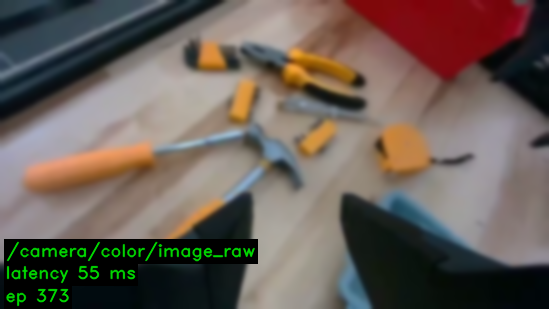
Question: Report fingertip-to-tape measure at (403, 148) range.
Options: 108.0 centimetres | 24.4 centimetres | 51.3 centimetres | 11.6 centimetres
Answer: 24.4 centimetres

